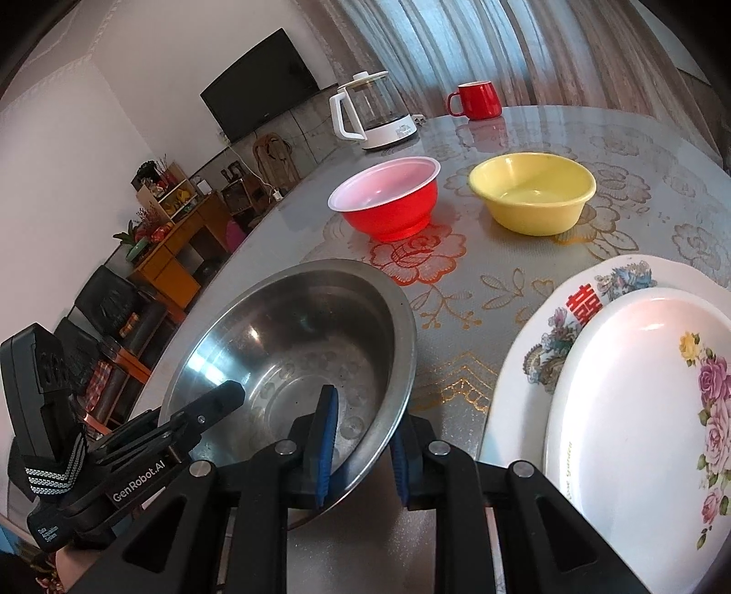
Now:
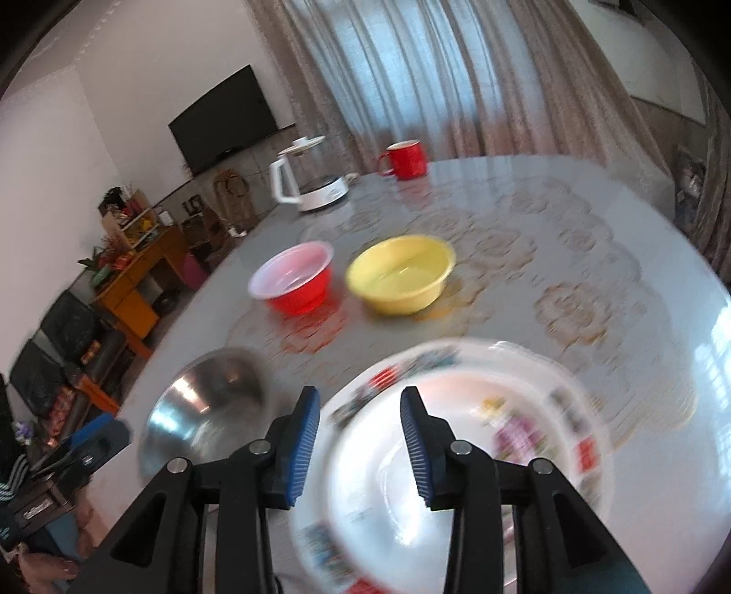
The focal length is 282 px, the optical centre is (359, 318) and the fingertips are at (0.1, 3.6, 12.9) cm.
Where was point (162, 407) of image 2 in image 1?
[205, 348]
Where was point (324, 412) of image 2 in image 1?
[512, 356]
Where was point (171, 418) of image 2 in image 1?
[217, 364]
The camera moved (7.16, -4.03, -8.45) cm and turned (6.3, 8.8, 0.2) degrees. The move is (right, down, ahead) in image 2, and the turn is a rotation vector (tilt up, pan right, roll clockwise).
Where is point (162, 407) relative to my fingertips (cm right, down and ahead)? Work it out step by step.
Match in image 1: (205, 348)
Lens distortion: too large to triangulate
Depth ≈ 24.0 cm
Right of the camera ≈ -21.4 cm
Down from the camera ≈ 9.7 cm
Offset = (right, down, depth) - fingertips = (-21.4, 9.7, 24.0) - (0.1, 3.6, 12.9) = (-21.5, 6.1, 11.1) cm
Between the fingers? no
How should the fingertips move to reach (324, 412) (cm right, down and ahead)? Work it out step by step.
Match in image 1: (512, 356)
Lens distortion: too large to triangulate
Depth ≈ 19.3 cm
Right of the camera ≈ -2.5 cm
Down from the camera ≈ 6.8 cm
Offset = (right, down, depth) - fingertips = (-2.5, 6.8, 19.3) - (0.1, 3.6, 12.9) = (-2.6, 3.2, 6.4) cm
Between the fingers? no
